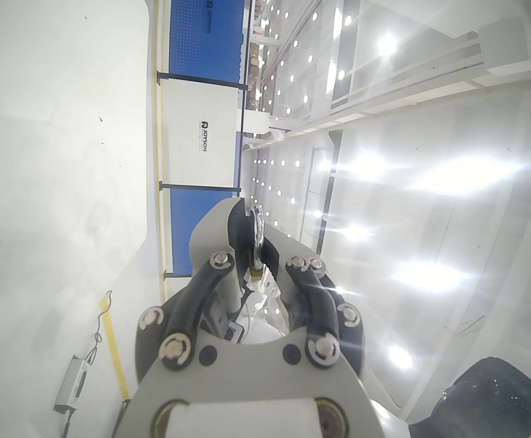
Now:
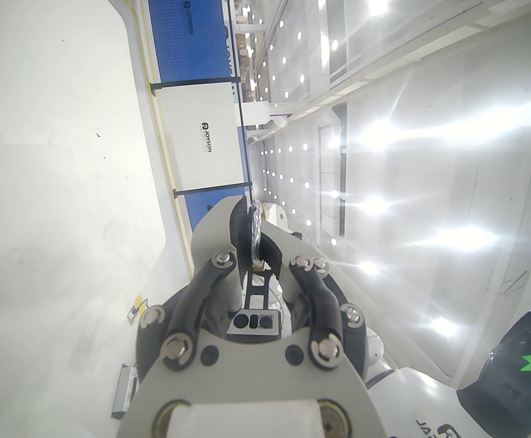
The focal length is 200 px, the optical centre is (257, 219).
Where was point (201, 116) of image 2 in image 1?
[202, 114]
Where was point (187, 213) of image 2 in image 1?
[169, 208]
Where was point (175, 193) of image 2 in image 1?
[161, 185]
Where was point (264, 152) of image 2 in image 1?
[257, 161]
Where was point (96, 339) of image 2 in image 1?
[60, 332]
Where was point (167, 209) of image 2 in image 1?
[151, 201]
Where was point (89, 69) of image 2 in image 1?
[105, 52]
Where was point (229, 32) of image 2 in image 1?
[245, 40]
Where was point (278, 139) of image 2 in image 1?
[272, 151]
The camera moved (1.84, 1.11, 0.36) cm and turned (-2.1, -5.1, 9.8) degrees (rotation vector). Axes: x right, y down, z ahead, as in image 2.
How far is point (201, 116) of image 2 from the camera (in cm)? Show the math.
Match in image 1: (202, 114)
Lens distortion: small
With the camera's turn undone = (202, 114) rotated by (2.1, 5.1, -9.8) degrees = (202, 117)
Shift in x = 202 - 201 = 1 px, too small to triangulate
Depth: about 282.8 cm
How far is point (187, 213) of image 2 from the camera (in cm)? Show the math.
Match in image 1: (169, 208)
Lens distortion: small
With the camera's turn undone = (169, 208) rotated by (2.1, 5.1, -9.8) degrees = (188, 214)
Shift in x = 188 - 187 = 1 px, too small to triangulate
Depth: about 329.4 cm
